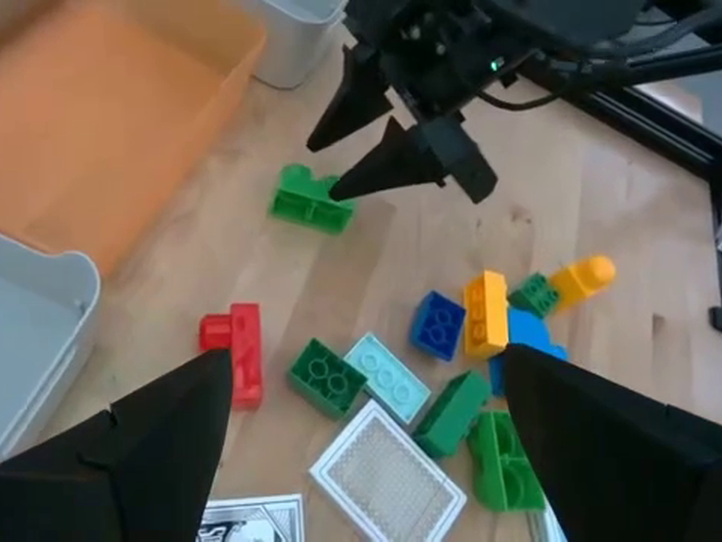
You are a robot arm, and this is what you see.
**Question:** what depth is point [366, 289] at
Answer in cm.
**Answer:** 39.1

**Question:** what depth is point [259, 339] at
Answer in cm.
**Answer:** 30.6

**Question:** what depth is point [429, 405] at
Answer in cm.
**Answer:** 36.7

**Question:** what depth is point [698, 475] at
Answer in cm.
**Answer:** 6.0

